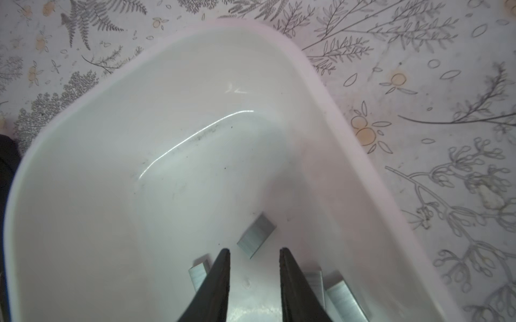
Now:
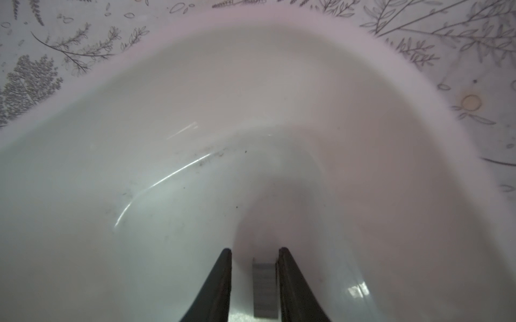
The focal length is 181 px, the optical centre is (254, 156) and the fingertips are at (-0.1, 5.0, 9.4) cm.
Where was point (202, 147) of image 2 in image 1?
[199, 125]
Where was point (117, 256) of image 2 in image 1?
[137, 210]
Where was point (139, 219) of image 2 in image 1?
[154, 181]
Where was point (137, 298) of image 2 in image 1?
[150, 241]
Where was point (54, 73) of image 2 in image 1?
[96, 82]
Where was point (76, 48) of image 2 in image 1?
[112, 64]
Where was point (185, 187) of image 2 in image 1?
[188, 156]
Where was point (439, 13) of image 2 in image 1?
[371, 17]
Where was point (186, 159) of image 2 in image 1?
[188, 135]
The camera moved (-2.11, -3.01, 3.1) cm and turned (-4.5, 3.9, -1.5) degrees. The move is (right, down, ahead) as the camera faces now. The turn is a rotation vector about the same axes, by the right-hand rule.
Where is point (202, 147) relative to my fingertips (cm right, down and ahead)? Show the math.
Match in image 1: (199, 125)
Lens distortion: small
Without the rotation = (199, 125) rotated by (4.5, -3.9, 1.5) degrees = (185, 108)
Parallax in y = 108 − 147 = -39 px
Pixels from centre = 108 − 156 = -48 px
Depth = (focal length × move down − pixels from centre × move ahead) / parallax = (181 × (-3.01) − (-48) × 3.1) / (-39) = (-544.81 − (-148.8)) / (-39) = -396.01 / (-39) = 10.2 cm
Right of the camera = (x − centre x) × depth / focal length = (202 − 254) × 10.2 / 181 = -2.9 cm
Down from the camera = (y − centre y) × depth / focal length = (147 − 156) × 10.2 / 181 = -0.5 cm
Offset = (right, down, depth) − fingertips = (-2.9, -0.5, 10.2) − (-0.1, 5.0, 9.4) = (-2.8, -5.5, 0.8) cm
Between the fingers? no
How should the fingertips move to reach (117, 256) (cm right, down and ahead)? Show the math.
Match in image 1: (137, 210)
Lens distortion: small
Without the rotation = (137, 210) rotated by (4.5, -3.9, 1.5) degrees = (120, 194)
Parallax in y = 194 − 256 = -62 px
Pixels from centre = 194 − 156 = 38 px
Depth = (focal length × move down − pixels from centre × move ahead) / parallax = (181 × (-3.01) − 38 × 3.1) / (-62) = (-544.81 − 117.8) / (-62) = -662.61 / (-62) = 10.7 cm
Right of the camera ≈ -8.1 cm
Down from the camera ≈ 5.6 cm
Offset = (right, down, depth) − fingertips = (-8.1, 5.6, 10.7) − (-0.1, 5.0, 9.4) = (-8.0, 0.6, 1.3) cm
Between the fingers? no
